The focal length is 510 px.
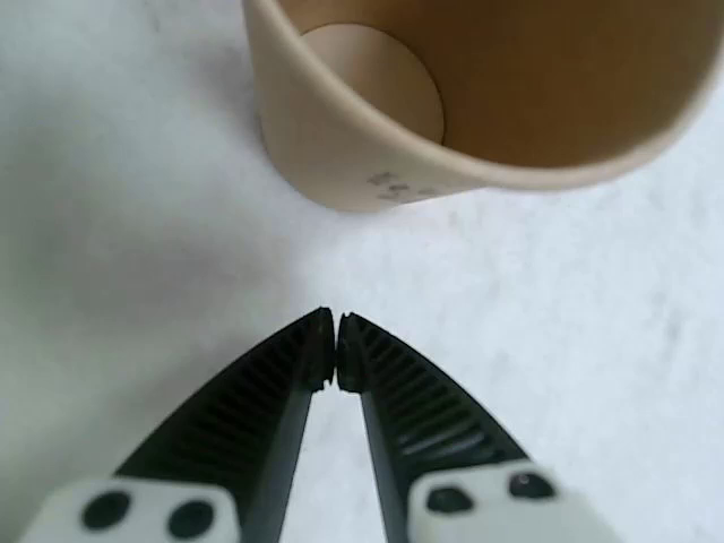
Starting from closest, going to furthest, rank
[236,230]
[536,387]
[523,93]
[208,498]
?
[208,498] < [523,93] < [236,230] < [536,387]

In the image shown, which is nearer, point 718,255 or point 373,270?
point 373,270

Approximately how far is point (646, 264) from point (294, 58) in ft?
0.560

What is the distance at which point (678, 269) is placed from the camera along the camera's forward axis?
0.633ft

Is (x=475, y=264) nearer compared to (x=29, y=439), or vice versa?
(x=29, y=439)

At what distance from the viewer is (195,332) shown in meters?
0.145

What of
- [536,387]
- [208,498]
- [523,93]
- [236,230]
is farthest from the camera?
[536,387]

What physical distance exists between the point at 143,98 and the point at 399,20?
0.079 metres

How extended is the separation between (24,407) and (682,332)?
0.216 m

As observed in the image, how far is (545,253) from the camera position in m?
0.177

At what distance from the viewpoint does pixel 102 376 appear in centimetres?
13.8

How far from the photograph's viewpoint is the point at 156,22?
0.147 meters

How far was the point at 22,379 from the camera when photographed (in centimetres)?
13.3

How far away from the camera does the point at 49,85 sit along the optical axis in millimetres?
139

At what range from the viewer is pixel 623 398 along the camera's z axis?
0.184 meters

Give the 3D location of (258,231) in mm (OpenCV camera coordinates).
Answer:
(-29, -10, 151)

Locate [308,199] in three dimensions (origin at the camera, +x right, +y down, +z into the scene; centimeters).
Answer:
(-1.4, -1.9, 15.6)

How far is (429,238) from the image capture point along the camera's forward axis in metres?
0.166

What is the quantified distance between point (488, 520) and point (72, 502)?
5.9 cm

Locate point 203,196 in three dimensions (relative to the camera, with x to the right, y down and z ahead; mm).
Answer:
(-44, -19, 148)

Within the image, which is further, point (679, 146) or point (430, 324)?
point (679, 146)

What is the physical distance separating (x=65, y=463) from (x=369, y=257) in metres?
0.100
